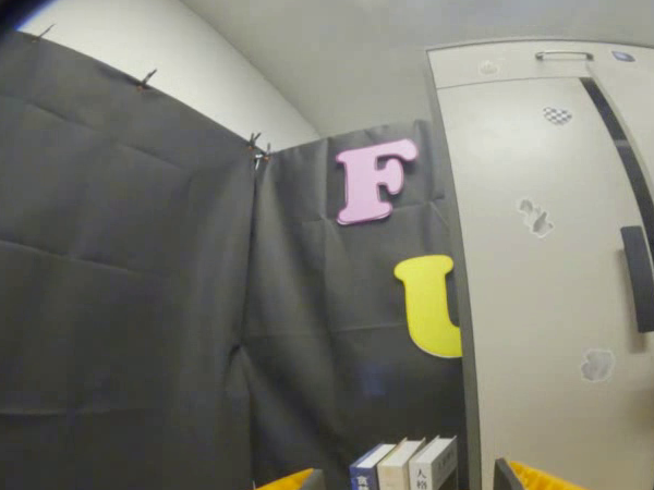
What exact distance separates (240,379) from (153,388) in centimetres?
32.8

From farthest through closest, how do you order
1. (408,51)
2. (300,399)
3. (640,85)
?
(408,51) → (300,399) → (640,85)

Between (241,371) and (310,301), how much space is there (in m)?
0.340

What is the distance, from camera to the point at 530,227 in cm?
40.1

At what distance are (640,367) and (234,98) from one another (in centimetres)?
221.0

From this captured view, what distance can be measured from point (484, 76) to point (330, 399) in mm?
1018

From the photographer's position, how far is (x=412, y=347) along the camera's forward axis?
0.923 m

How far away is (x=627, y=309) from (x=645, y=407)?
0.496 feet

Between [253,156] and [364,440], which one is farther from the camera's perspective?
[253,156]

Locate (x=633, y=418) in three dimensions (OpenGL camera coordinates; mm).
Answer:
(368, -231, -249)

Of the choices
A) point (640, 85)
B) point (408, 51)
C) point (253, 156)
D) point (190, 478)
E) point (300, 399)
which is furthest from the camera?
point (408, 51)

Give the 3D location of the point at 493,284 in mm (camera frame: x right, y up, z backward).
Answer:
(210, -54, -404)

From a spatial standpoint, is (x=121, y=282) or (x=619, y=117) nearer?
(x=619, y=117)

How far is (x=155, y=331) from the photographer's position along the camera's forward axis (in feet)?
2.638

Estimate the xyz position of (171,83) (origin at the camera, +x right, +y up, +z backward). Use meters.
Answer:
(-0.804, 0.921, -1.431)

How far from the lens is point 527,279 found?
38.4cm

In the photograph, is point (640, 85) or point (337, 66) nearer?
point (640, 85)

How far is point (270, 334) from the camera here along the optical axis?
1064mm

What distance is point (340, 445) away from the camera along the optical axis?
2.955ft

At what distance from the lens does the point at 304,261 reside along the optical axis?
115.4cm

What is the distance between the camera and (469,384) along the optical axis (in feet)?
1.250

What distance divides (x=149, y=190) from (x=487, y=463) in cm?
104.5

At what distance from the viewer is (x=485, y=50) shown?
21.43 inches
